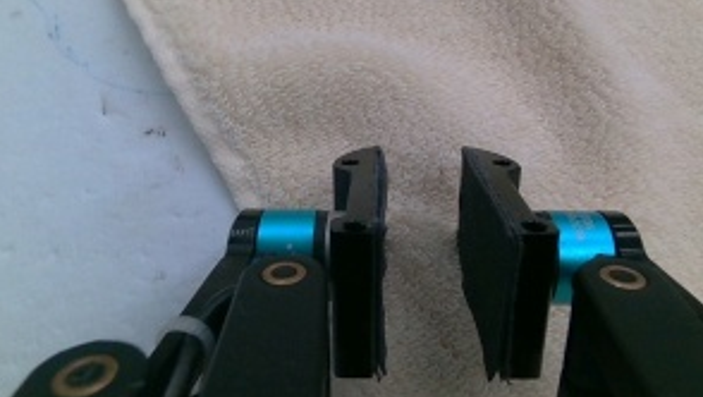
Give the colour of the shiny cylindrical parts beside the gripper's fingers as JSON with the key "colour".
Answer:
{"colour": "blue"}
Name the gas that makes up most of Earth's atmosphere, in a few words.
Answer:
Nitrogen gas
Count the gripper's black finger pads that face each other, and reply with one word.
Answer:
Two
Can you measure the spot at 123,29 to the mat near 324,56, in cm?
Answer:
6.0 cm.
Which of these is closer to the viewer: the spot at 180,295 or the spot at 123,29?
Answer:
The spot at 180,295.
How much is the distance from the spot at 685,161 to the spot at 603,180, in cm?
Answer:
2.8 cm.
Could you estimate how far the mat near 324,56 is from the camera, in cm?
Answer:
12.6 cm.
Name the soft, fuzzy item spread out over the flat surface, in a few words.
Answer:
A towel or similar cloth
